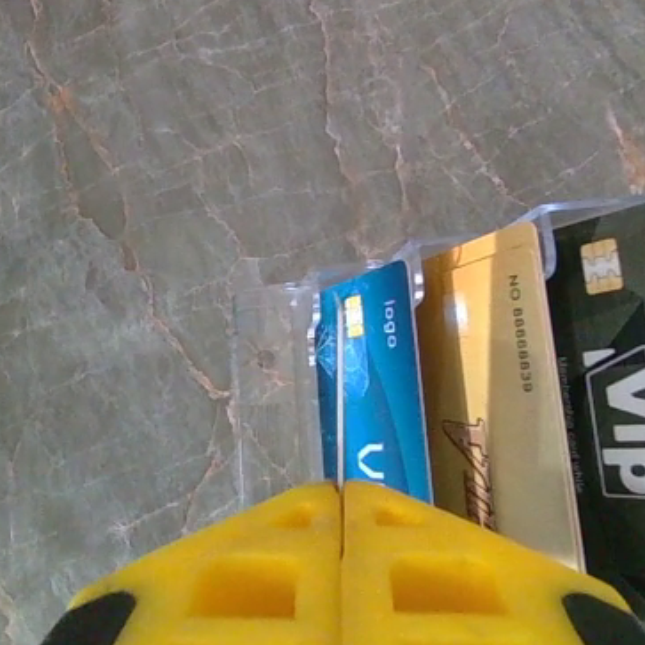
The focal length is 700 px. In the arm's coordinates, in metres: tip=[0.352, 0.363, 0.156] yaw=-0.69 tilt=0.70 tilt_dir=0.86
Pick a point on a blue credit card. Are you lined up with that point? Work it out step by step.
Blue credit card: pixel (372, 386)
Going straight down, the gripper lands at: (342, 473)
Error right in the image ≈ 0.008 m
Error up in the image ≈ 0.022 m
Image right, in the arm's axes = (cos(yaw), sin(yaw)) = (cos(-0.69), sin(-0.69)) = (0.771, -0.637)
Image up, in the arm's axes = (-sin(yaw), cos(yaw)) = (0.637, 0.771)
Move = error right * image right + error up * image up = 0.008 * (0.771, -0.637) + 0.022 * (0.637, 0.771) = (0.020, 0.012) m
Target = tip + move = (0.352, 0.363) + (0.020, 0.012) = (0.372, 0.375) m
Length of the move = sqrt(0.020^2 + 0.012^2) = 0.023 m
Lined up (within 0.02 m)? 0.023 >= 0.02, so no
